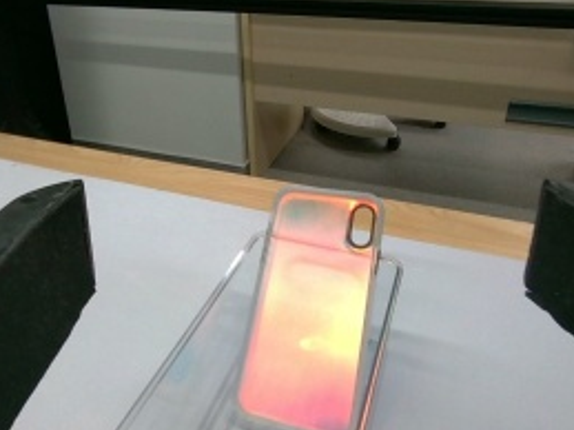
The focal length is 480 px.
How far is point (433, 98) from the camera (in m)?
1.42
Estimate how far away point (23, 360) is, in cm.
7.2
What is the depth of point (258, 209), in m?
0.53
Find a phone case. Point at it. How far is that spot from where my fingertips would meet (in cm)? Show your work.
Where the fingertips would meet: pixel (305, 196), depth ≈ 11.2 cm
Phone case: pixel (298, 382), depth ≈ 25.7 cm
Ahead = object depth − fingertip depth = 25.7 − 11.2 = 14.5 cm
Right of the fingertips ≈ 0.8 cm
Down from the fingertips ≈ 10.8 cm
Total distance = √(ahead² + right² + down²) = √(14.5² + 0.8² + 10.8²) = 18.1 cm
